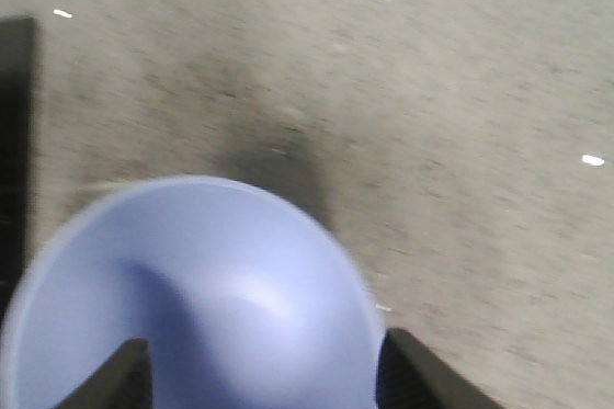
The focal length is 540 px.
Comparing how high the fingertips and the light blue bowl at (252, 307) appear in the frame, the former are lower.
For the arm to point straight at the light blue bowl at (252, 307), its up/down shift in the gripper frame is 2 inches down.
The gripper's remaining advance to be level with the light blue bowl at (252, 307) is 5 inches.
